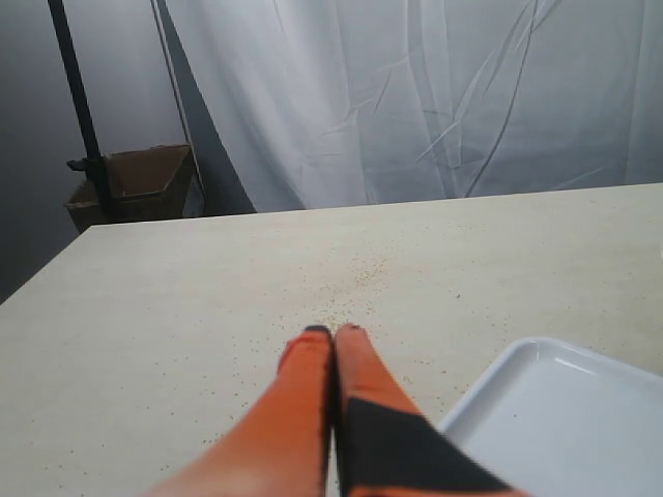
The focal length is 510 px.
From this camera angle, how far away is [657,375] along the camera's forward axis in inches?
14.64

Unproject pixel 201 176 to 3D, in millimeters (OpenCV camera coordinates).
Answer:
(-282, -108, 1123)

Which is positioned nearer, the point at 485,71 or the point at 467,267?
the point at 467,267

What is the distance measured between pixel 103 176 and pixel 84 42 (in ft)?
1.12

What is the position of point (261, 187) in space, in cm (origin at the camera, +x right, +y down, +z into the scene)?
(-12.9, -7.2, 96.9)

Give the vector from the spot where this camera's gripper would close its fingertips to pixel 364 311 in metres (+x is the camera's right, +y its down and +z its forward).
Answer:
(0.032, 0.052, 0.380)

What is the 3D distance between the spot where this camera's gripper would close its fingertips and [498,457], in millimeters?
269

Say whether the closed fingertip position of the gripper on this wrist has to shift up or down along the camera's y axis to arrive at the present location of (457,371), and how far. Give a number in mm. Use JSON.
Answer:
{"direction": "down", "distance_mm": 84}

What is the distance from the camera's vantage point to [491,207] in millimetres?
680

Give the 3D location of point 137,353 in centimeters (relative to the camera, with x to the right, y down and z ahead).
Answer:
(-18.0, 12.0, 48.1)

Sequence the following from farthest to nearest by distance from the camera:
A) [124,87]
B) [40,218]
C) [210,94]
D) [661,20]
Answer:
1. [40,218]
2. [124,87]
3. [210,94]
4. [661,20]

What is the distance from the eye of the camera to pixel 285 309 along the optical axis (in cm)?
51.9

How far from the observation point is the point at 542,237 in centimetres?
58.9

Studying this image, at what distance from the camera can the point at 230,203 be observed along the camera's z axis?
3.695ft

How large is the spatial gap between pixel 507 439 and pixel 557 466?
0.03m

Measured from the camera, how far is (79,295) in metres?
0.59

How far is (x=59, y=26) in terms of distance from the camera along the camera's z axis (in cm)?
78.4

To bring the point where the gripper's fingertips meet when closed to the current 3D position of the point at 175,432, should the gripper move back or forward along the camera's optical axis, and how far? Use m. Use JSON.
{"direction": "forward", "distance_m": 0.272}

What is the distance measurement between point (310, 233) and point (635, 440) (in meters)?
0.43

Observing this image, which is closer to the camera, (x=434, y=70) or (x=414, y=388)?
(x=414, y=388)

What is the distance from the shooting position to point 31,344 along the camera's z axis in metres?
0.52

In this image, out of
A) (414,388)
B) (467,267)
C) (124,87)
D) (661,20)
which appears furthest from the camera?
(124,87)

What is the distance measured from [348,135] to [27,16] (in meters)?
0.73

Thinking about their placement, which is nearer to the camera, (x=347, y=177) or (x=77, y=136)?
(x=347, y=177)

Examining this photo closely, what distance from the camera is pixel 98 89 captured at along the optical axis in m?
1.09

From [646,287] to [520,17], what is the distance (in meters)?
0.46

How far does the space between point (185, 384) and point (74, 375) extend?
11.3cm
